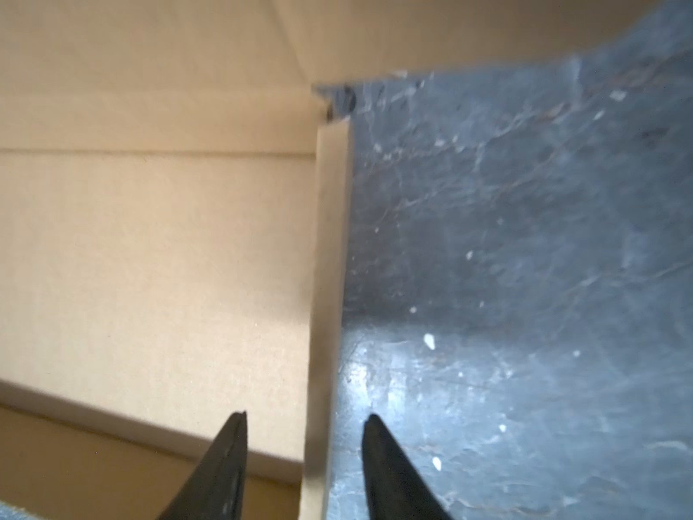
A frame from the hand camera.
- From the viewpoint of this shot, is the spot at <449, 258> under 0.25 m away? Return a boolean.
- true
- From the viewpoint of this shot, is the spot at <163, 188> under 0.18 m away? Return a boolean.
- true
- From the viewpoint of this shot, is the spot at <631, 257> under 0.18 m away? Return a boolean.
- true
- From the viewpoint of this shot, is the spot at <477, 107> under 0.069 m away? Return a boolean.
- false
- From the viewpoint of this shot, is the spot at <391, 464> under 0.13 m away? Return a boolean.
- true
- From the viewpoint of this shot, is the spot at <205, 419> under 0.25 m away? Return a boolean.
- true
